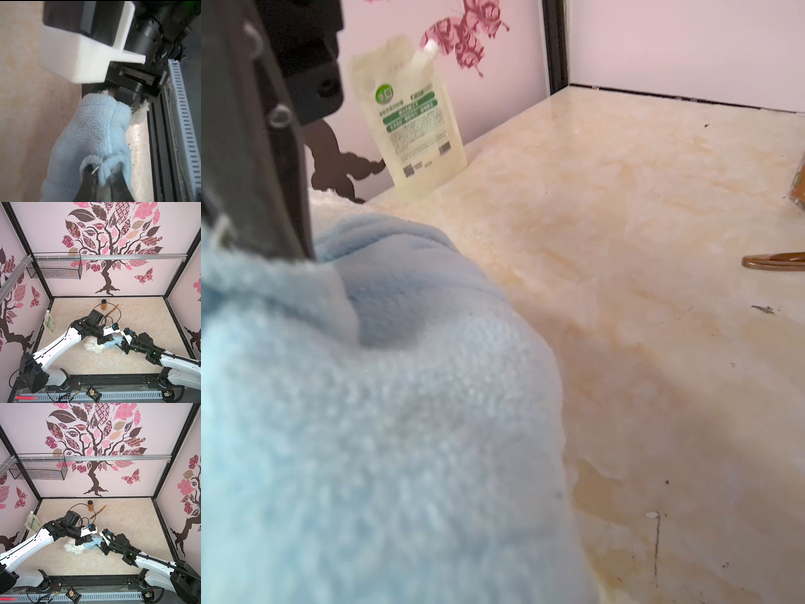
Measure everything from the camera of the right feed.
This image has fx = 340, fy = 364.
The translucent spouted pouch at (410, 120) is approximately 134 mm in width.
